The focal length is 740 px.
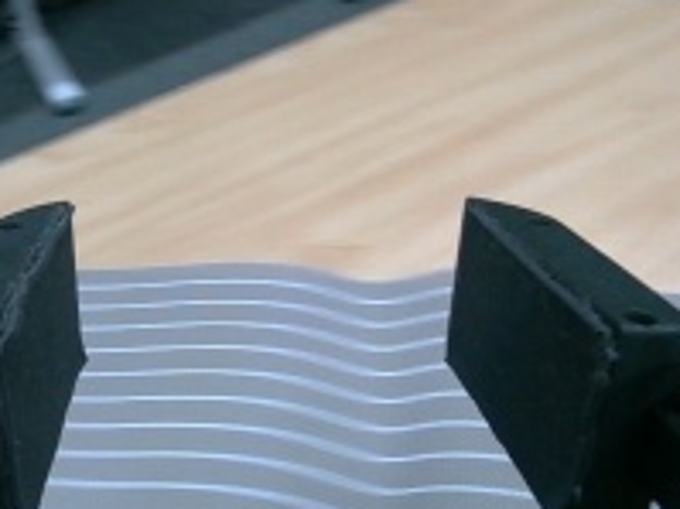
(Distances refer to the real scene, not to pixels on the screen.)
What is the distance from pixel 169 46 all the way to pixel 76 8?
44.0cm

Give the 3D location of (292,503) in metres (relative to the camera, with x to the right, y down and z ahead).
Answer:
(-0.018, 0.089, 0.262)

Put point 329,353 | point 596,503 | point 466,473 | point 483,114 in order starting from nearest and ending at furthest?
1. point 596,503
2. point 466,473
3. point 329,353
4. point 483,114

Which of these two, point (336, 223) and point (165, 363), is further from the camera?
point (336, 223)

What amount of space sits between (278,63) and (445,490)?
312 millimetres

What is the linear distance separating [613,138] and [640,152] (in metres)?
0.016

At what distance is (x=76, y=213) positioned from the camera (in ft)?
1.261

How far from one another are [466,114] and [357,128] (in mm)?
61

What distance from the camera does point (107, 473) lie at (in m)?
0.270

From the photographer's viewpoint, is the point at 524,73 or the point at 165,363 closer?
the point at 165,363

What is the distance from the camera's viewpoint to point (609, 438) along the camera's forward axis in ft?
0.277

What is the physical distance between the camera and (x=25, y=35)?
1.953m

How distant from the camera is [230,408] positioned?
292mm

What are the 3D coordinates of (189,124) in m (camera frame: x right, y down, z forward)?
(-0.091, -0.078, 0.439)

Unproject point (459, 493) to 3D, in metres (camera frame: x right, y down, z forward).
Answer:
(0.041, 0.084, 0.265)

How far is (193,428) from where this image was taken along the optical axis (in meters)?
0.284

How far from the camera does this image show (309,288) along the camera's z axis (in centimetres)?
33.8

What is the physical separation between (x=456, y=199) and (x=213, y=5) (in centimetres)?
191.2

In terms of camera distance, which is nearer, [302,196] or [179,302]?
[179,302]

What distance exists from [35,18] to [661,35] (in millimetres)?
1874

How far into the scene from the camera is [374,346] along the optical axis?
31.4cm

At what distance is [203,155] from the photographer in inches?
16.37

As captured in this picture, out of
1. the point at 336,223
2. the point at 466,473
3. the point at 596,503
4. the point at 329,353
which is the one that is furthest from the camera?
the point at 336,223
